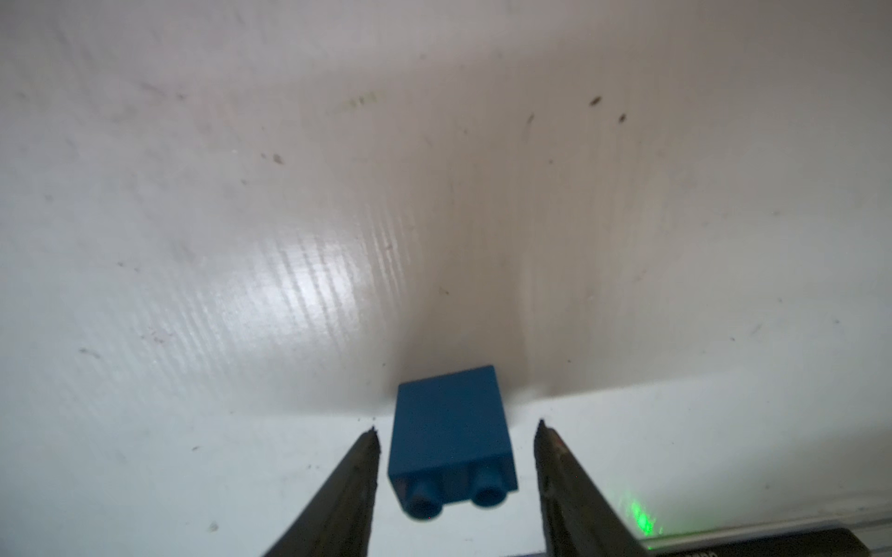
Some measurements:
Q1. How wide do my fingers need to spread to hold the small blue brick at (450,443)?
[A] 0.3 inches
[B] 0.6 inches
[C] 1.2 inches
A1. [C]

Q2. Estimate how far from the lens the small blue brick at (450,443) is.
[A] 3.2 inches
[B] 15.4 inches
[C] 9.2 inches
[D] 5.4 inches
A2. [A]

